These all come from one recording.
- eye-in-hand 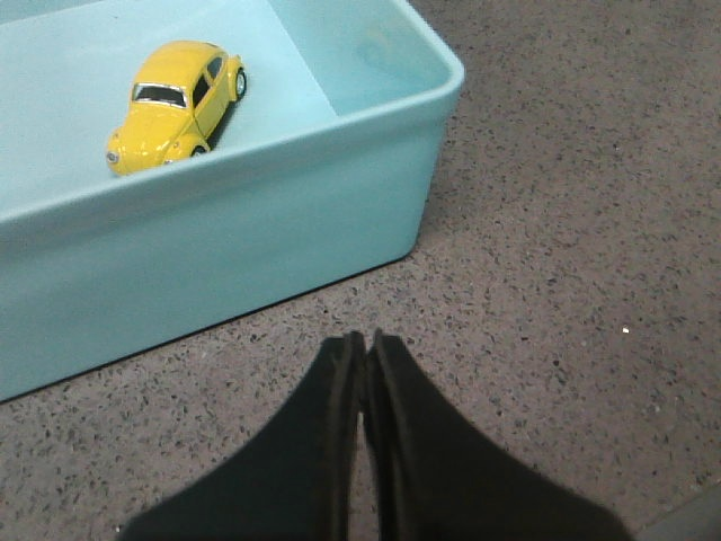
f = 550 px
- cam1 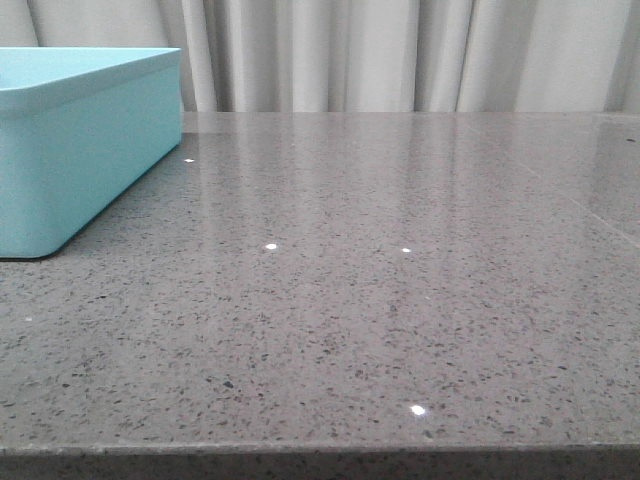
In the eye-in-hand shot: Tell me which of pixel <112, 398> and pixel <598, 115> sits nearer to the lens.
pixel <112, 398>
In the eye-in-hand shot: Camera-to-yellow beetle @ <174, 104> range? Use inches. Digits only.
11
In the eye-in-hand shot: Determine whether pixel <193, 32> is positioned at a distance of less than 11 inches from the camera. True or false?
False
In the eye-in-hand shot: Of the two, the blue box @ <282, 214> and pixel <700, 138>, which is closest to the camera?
blue box @ <282, 214>
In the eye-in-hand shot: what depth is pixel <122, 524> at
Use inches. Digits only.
8
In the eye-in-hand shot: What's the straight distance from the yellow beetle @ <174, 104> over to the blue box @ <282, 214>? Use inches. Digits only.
5
